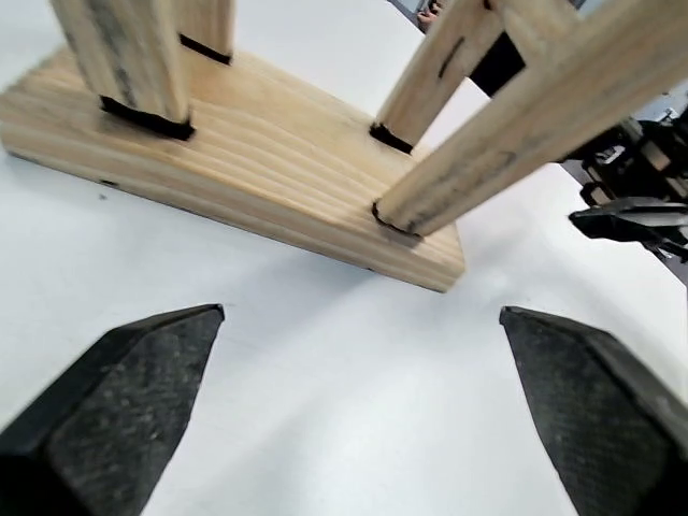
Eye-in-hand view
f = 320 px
nearer to lens (the seat board located at [248, 182] / point [59, 345]): point [59, 345]
more distant of point [434, 344] / point [148, 248]: point [434, 344]
lens-to-point [146, 500] distance (cm): 6.4
